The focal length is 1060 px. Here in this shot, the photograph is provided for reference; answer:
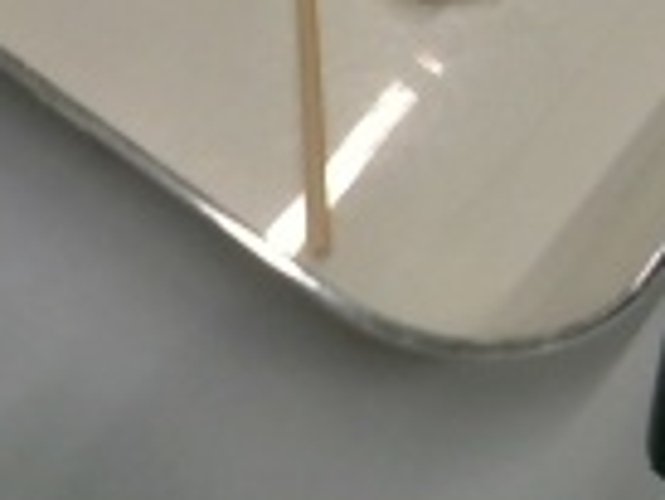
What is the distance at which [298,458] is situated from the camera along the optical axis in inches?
5.80

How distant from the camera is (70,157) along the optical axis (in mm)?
162

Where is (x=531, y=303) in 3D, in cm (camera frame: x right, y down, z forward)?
(2.7, 0.8, 16.2)

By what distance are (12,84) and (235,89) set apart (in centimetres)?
3.7

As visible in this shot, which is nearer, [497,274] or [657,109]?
[497,274]

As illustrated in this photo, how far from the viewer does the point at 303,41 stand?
177mm

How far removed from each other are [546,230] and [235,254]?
0.154 feet

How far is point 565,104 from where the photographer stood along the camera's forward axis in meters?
0.182

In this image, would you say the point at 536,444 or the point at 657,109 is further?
the point at 657,109

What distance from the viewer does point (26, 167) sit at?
0.160m

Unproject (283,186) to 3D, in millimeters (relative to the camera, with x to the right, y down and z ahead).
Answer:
(-8, -10, 165)

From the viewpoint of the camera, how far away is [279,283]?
0.159 m

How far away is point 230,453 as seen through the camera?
0.145 metres

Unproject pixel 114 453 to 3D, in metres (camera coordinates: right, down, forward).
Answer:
(-0.030, 0.028, 0.142)

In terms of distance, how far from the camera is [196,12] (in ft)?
0.581

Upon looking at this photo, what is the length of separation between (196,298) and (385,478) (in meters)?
0.036

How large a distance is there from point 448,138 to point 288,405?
0.170 feet

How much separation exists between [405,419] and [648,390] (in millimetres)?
35

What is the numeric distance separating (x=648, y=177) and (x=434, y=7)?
0.143 feet

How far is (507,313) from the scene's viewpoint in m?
0.161
